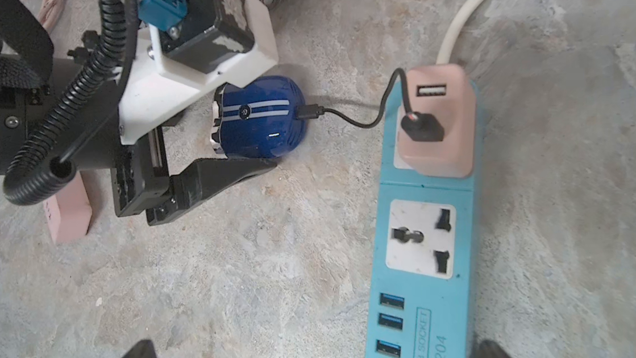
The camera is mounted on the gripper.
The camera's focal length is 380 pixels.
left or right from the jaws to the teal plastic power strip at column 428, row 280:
Right.
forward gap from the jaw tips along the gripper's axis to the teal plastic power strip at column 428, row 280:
82 millimetres.
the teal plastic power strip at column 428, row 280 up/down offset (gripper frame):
Down by 59 millimetres.
